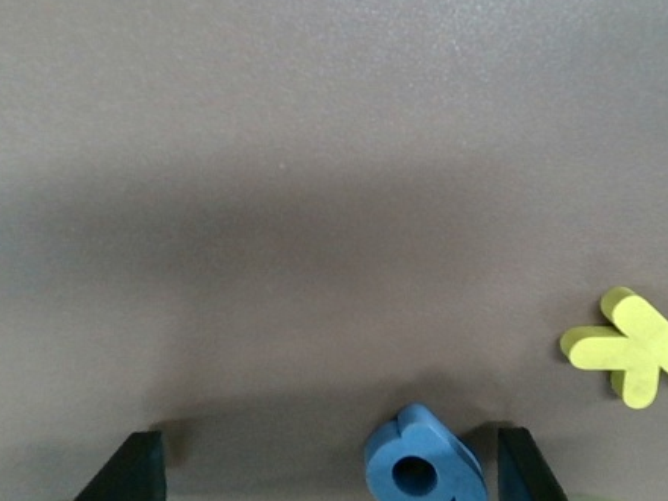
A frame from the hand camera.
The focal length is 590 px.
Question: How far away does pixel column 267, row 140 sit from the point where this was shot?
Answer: 5 inches

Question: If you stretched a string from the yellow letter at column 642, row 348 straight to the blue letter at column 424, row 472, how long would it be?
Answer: 2 inches

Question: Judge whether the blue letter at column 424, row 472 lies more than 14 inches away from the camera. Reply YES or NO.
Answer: NO

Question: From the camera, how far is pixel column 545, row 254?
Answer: 5 inches

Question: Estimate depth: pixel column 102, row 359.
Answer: 6 inches

